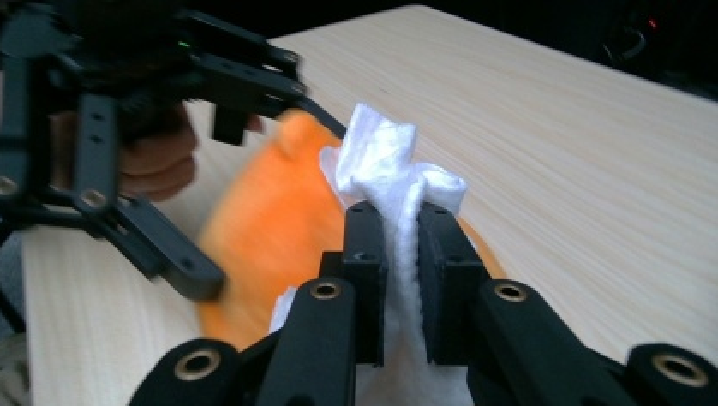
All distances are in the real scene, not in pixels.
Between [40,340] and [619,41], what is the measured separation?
6.054ft

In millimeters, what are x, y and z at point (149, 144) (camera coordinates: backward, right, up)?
(-189, -107, 30)

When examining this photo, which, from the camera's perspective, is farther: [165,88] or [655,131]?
[655,131]

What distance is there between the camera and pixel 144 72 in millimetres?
166

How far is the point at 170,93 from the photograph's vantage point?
17.6 cm

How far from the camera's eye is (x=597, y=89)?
16.29 inches

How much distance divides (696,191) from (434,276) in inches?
12.83

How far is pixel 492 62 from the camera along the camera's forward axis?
469 millimetres

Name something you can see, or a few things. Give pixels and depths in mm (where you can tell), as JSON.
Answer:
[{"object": "crumpled white wipe", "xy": [381, 160], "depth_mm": 120}, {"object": "toy", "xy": [268, 237]}]

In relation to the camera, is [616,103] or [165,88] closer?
[165,88]

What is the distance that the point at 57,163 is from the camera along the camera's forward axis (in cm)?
15.4

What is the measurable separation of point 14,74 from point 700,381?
0.711ft

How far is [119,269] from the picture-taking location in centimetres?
23.9

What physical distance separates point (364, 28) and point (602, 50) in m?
1.27

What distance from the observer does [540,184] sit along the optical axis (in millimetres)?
297

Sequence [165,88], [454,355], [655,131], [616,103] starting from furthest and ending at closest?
[616,103], [655,131], [165,88], [454,355]

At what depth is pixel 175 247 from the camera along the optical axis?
0.14 metres

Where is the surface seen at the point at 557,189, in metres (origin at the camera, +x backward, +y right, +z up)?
(-0.292, 0.156, 0.011)
